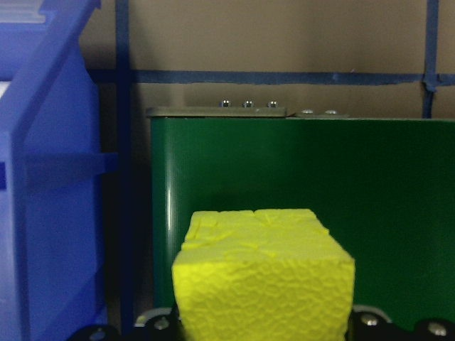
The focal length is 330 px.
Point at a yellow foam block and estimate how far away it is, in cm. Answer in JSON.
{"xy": [263, 275], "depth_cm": 11.4}
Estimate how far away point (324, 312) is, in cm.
11.5
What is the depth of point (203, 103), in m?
0.255
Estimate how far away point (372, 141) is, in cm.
20.1
